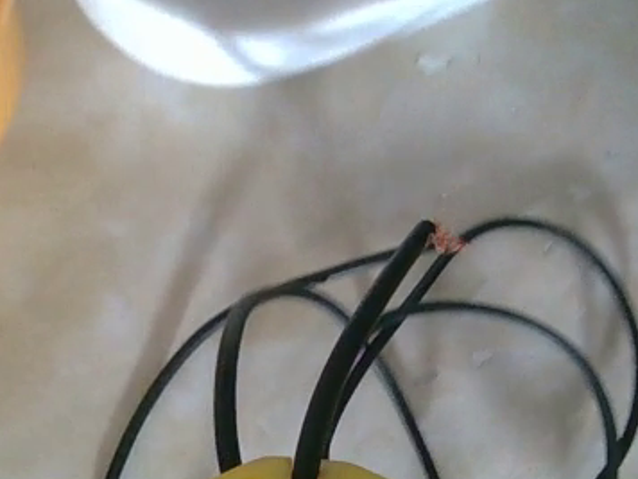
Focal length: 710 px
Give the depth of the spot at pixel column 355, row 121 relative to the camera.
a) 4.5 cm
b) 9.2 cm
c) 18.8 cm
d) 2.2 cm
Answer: c) 18.8 cm
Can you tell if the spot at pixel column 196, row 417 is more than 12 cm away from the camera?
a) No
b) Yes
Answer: b) Yes
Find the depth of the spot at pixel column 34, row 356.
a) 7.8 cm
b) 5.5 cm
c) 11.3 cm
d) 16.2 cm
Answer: d) 16.2 cm
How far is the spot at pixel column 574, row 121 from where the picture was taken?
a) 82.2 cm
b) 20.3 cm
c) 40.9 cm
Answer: b) 20.3 cm
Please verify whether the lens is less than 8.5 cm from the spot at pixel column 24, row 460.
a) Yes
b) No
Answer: b) No
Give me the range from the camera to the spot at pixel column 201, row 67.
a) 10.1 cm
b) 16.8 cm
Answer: b) 16.8 cm
